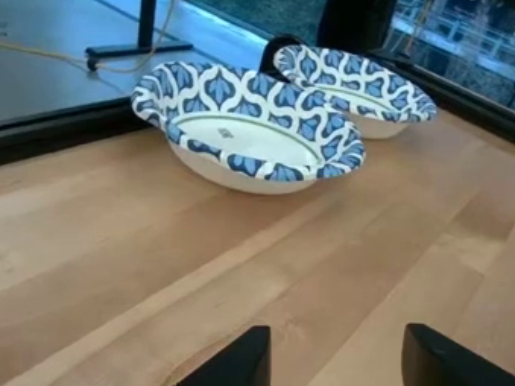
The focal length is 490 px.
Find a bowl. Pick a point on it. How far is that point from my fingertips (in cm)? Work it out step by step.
Where the fingertips would meet: pixel (340, 351), depth ≈ 11.0 cm
Bowl: pixel (254, 131), depth ≈ 44.0 cm
Forward = object depth - fingertip depth = 44.0 - 11.0 = 33.0 cm
Right of the fingertips ≈ -4.6 cm
Down from the fingertips ≈ -13.8 cm
Straight-line distance = √(forward² + right² + down²) = √(33.0² + (-4.6)² + (-13.8)²) = 36.1 cm
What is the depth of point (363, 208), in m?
0.397
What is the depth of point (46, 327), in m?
0.225
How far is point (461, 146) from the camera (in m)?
0.590
